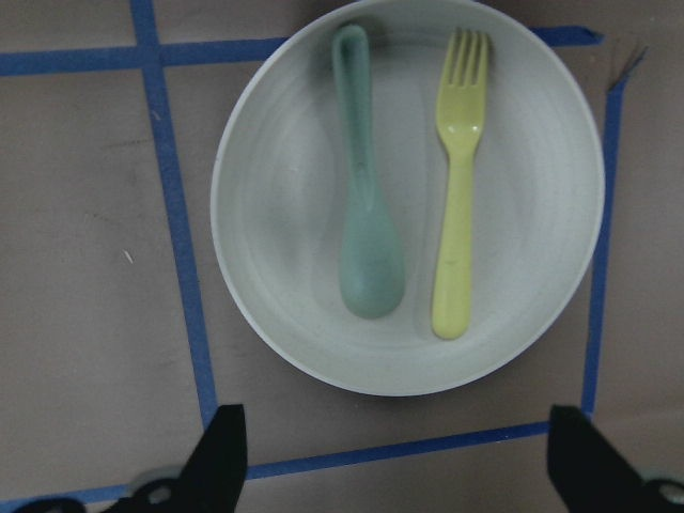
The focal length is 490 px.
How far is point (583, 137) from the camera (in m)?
0.246
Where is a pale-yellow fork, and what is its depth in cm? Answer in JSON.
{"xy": [460, 192], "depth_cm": 25.1}
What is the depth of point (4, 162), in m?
0.235
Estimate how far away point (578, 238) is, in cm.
26.3
